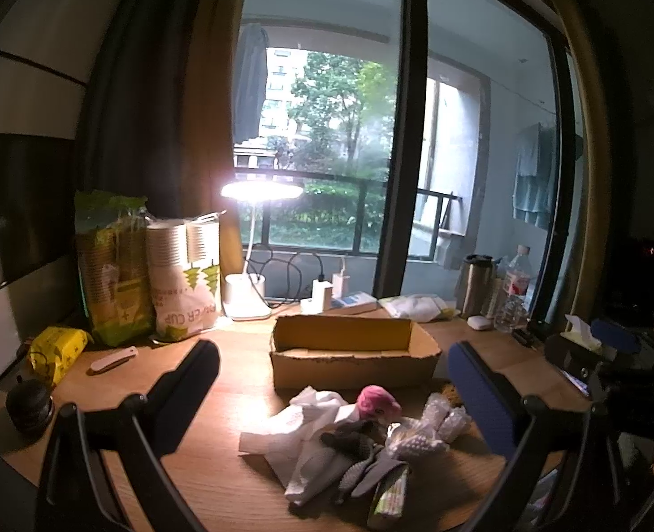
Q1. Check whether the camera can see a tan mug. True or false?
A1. false

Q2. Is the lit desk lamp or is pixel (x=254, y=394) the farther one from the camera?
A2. the lit desk lamp

